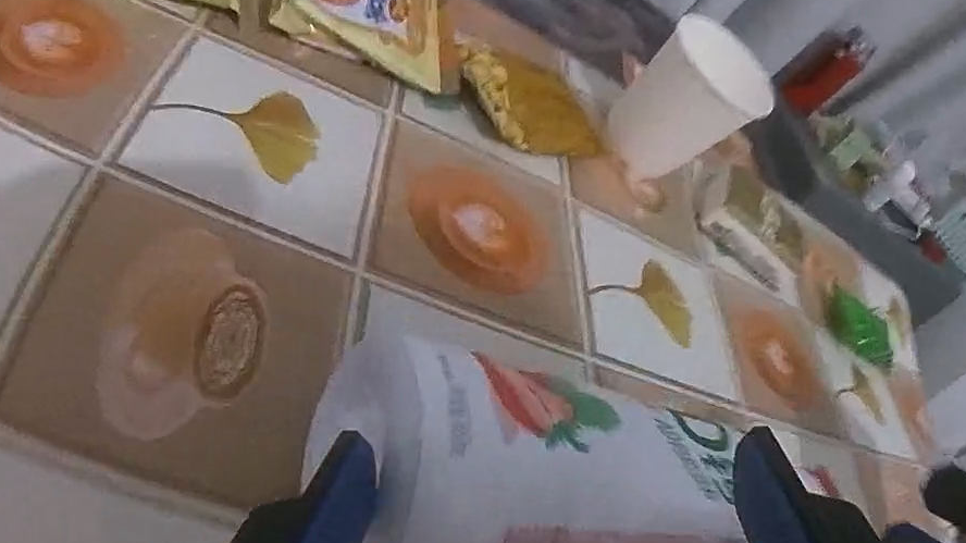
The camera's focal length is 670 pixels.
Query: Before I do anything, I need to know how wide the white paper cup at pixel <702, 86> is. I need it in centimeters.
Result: 5.8 centimeters
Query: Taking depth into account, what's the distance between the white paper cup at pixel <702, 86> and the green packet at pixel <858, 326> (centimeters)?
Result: 21.9 centimeters
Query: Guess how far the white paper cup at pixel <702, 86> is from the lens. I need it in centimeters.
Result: 33.6 centimeters
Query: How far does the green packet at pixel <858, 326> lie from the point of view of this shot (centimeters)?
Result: 44.0 centimeters
